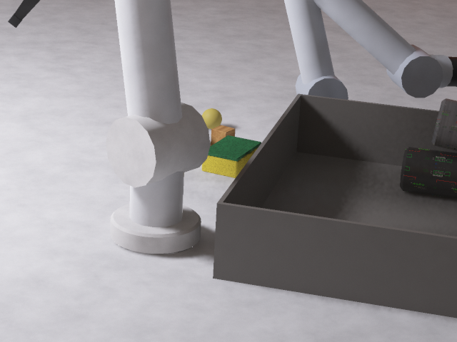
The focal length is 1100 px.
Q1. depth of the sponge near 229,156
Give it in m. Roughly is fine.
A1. 2.0

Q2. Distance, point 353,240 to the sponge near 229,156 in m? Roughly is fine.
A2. 0.5

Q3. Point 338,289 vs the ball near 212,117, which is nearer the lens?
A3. point 338,289

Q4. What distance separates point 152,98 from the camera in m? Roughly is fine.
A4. 1.6

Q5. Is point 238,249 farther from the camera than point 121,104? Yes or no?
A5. No

